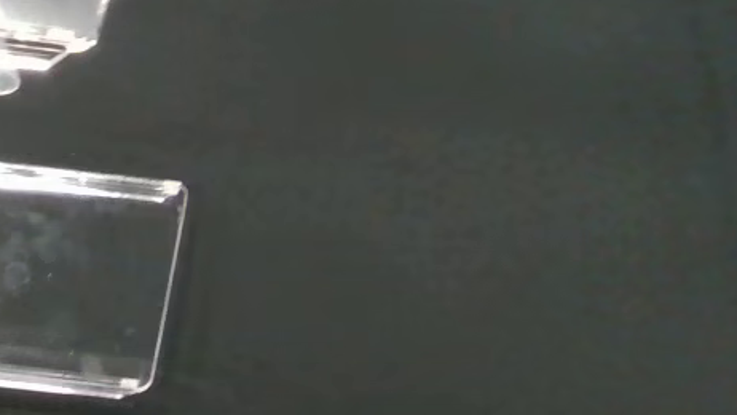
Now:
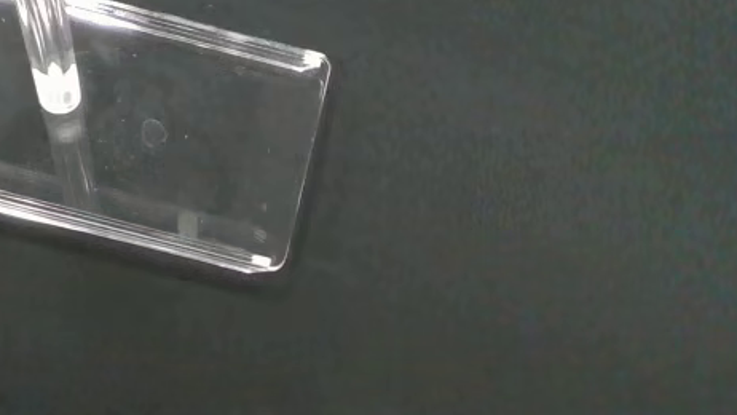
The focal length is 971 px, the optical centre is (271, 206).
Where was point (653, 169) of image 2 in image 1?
[505, 249]
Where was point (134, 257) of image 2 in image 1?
[2, 398]
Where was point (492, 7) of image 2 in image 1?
[337, 120]
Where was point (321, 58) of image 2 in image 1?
[179, 186]
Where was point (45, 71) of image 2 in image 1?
out of view
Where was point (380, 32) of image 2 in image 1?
[233, 156]
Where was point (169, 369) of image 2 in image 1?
out of view
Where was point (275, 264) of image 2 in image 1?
[142, 385]
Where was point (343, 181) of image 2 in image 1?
[206, 297]
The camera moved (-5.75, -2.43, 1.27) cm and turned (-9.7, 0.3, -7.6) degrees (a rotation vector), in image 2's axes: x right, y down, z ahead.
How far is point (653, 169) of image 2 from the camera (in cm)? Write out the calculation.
Same point in image 1: (505, 249)
Lens distortion: small
With the camera's turn undone = (505, 249) rotated by (9.7, -0.3, 7.6) degrees = (504, 115)
Disparity in x = 504 - 653 = -149 px
Pixels from centre = 504 - 271 = 233 px
Depth = (focal length * move right - pixels from centre * move ahead) / disparity = (971 * (-5.75) - 233 * 1.27) / (-149) = (-5583.25 - 295.91) / (-149) = -5879.16 / (-149) = 39.5 cm
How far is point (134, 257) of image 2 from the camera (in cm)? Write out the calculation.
Same point in image 1: (2, 398)
Lens distortion: small
With the camera's turn undone = (2, 398) rotated by (9.7, -0.3, 7.6) degrees = (-11, 195)
Disparity in x = -11 - 134 = -145 px
Pixels from centre = -11 - 271 = -282 px
Depth = (focal length * move right - pixels from centre * move ahead) / disparity = (971 * (-5.75) - (-282) * 1.27) / (-145) = (-5583.25 - (-358.14)) / (-145) = -5225.11 / (-145) = 36.0 cm
